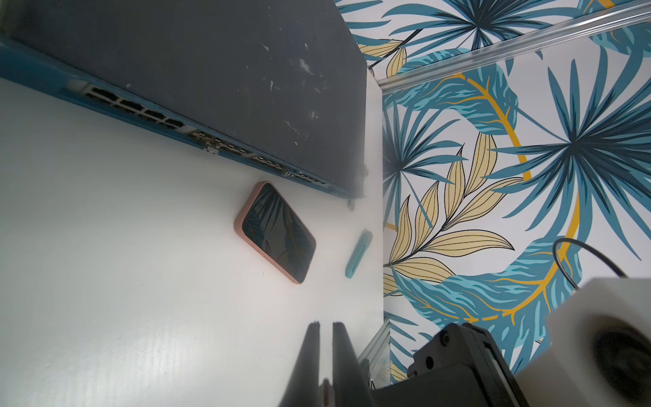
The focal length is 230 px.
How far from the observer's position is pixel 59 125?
14.5 cm

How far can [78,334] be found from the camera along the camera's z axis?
0.15m

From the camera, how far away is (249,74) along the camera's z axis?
22.4 centimetres

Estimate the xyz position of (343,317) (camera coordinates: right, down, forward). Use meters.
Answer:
(0.038, 0.226, 0.474)

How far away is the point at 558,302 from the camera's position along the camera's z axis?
0.54m

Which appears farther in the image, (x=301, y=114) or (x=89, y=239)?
(x=301, y=114)

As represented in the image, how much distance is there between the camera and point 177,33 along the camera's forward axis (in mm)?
167

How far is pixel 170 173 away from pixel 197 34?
4.30 inches

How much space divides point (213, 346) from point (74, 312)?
118 mm

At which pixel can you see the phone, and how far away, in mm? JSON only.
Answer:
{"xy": [276, 232], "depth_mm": 297}

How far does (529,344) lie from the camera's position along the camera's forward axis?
568mm

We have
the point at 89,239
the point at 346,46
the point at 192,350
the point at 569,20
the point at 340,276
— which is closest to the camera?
the point at 89,239

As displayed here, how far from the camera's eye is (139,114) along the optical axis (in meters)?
0.17

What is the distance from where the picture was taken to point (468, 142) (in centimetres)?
64.3

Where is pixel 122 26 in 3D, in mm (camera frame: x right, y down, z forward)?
(-124, -101, 139)

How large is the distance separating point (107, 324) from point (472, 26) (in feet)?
2.69

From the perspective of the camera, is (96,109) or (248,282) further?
(248,282)
